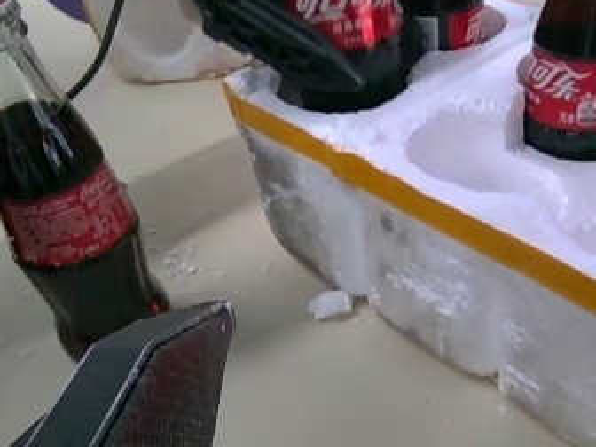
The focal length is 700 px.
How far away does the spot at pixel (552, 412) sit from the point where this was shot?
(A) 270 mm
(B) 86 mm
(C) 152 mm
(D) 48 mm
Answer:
A
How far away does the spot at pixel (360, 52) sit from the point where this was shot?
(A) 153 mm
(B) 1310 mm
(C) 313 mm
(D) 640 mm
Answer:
C
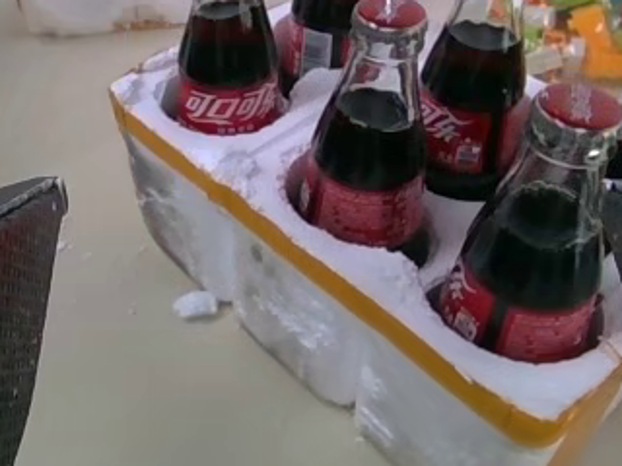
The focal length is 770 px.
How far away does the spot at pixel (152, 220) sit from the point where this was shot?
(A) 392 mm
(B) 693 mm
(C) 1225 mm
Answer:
A
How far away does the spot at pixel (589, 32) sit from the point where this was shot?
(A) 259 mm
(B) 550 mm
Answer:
B
